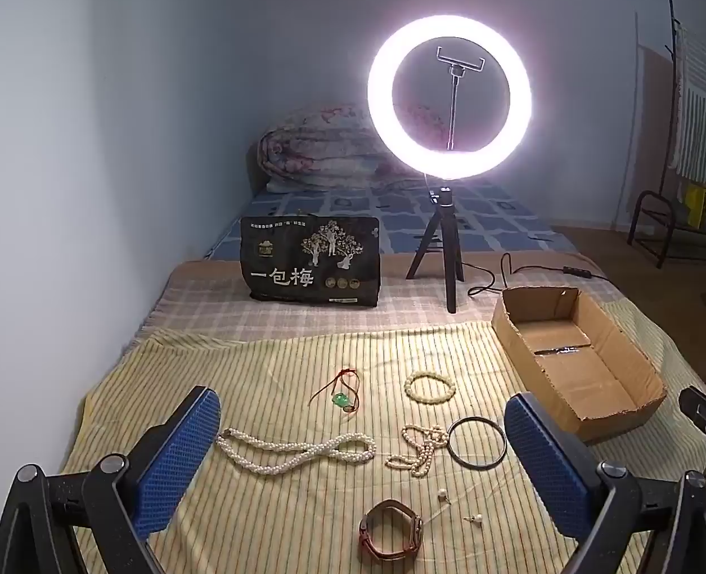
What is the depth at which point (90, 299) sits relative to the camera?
394 mm

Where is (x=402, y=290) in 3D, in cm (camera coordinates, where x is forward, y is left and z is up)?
(61.6, -8.8, -0.7)

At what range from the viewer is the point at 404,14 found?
3.999 feet

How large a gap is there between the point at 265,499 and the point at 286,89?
1596 mm

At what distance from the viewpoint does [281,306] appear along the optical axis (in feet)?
1.880

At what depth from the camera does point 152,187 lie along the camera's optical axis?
1.851 ft

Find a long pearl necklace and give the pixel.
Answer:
(295, 451)

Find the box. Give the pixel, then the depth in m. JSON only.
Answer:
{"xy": [576, 355], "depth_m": 0.429}

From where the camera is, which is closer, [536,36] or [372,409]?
[372,409]

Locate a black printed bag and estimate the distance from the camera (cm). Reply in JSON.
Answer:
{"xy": [312, 262], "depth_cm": 55.5}

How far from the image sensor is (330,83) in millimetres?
1395

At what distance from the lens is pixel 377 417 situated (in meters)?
0.376

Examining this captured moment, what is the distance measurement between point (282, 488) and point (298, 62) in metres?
1.620

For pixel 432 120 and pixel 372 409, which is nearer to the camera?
pixel 372 409

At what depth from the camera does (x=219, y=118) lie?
34.26 inches

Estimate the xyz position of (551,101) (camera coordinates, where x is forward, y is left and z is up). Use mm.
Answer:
(1484, -1084, 1031)

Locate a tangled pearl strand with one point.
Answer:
(422, 448)

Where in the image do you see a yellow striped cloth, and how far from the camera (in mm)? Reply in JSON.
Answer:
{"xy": [267, 558], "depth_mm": 230}

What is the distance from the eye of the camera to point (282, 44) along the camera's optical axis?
1.289 meters

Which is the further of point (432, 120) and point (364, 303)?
point (432, 120)

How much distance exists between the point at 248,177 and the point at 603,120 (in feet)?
6.521

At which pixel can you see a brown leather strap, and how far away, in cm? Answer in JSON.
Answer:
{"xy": [391, 535], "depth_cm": 25.4}

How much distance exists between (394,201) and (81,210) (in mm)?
938
